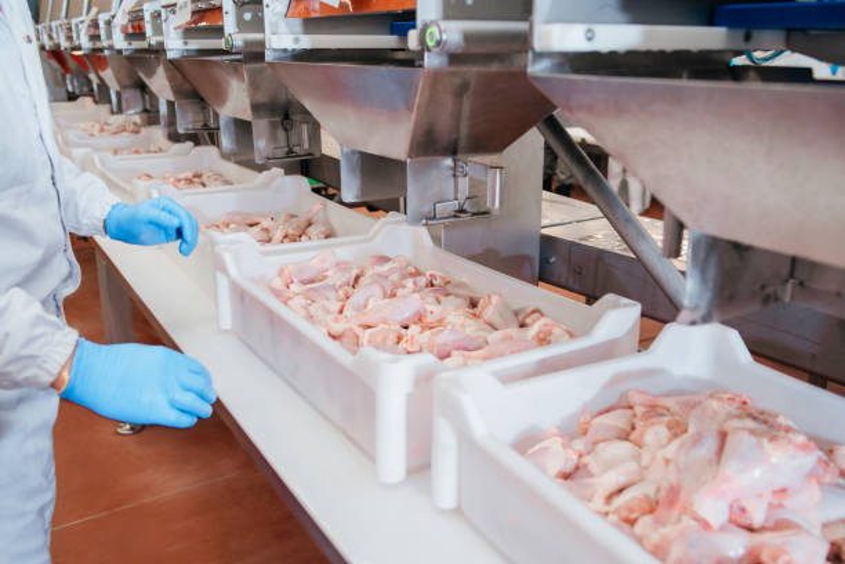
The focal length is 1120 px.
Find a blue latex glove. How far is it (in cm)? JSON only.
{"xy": [140, 384], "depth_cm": 149.3}
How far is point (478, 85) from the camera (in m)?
1.481
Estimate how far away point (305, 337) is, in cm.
153.6
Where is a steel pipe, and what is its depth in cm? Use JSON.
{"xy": [615, 210], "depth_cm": 158.1}
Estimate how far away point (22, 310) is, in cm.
137.6
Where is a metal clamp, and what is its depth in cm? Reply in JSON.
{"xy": [465, 196], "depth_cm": 166.3}
